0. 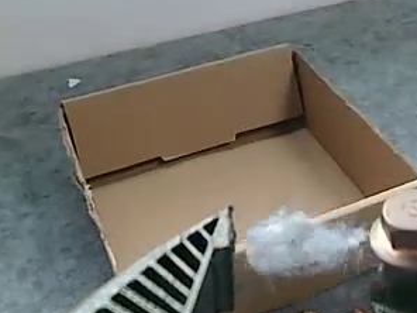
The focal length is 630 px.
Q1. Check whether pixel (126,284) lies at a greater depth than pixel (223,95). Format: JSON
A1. {"result": false}

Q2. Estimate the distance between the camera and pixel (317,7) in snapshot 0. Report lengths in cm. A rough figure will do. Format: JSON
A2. {"result_cm": 56}

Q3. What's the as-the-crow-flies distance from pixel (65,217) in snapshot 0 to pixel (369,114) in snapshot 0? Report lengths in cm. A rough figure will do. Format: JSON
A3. {"result_cm": 21}

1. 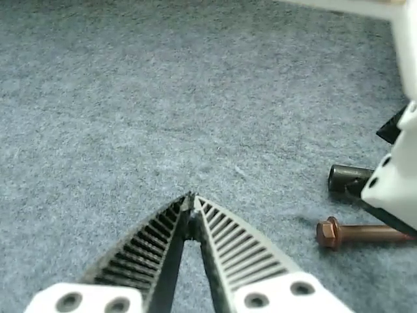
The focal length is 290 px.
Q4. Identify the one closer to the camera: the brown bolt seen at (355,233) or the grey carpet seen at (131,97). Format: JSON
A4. {"result": "brown bolt"}

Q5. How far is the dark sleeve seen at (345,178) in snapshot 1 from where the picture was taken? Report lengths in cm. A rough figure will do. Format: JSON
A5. {"result_cm": 19}

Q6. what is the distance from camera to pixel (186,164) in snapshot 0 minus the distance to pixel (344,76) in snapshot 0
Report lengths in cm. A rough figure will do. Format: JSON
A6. {"result_cm": -7}

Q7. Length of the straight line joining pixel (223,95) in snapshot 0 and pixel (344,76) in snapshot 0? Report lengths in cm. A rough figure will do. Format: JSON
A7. {"result_cm": 12}

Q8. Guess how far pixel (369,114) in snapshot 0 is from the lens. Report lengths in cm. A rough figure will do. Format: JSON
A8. {"result_cm": 44}

